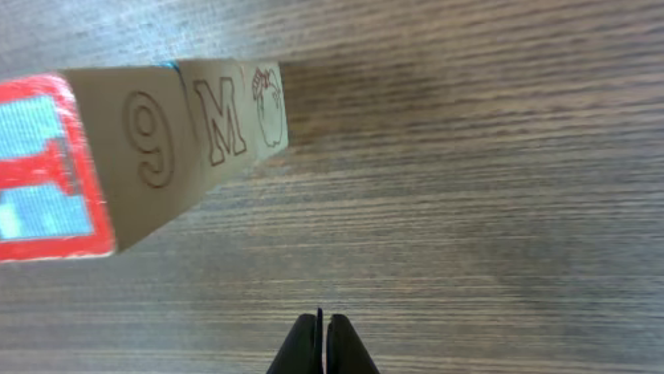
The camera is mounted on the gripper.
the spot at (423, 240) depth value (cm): 15
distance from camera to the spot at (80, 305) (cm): 20
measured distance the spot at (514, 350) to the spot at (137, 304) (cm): 16
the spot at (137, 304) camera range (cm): 19
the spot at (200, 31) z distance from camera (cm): 15
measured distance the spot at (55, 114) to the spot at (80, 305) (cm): 17
